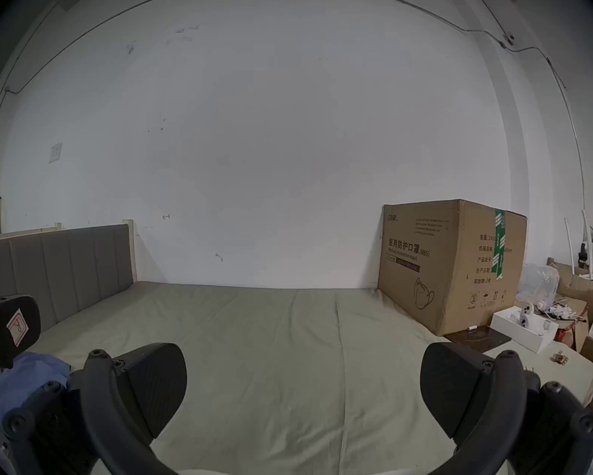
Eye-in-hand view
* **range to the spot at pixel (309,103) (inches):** 41.9
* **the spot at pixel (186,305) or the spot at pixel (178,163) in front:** spot at pixel (186,305)
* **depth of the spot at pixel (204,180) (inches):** 42.5
